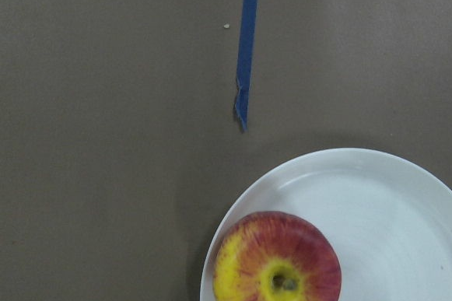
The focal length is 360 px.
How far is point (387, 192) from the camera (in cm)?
24.1
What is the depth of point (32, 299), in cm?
24.2
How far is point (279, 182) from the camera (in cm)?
23.6
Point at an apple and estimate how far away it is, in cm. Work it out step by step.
Pixel: (277, 276)
Endpoints: (213, 277), (341, 277)
Apparent size = 341 - 213 = 128 px
Real size ≈ 6.8 cm
Distance from the camera = focal length * real size / apparent size = 360 * 6.8 / 128 = 19.1 cm
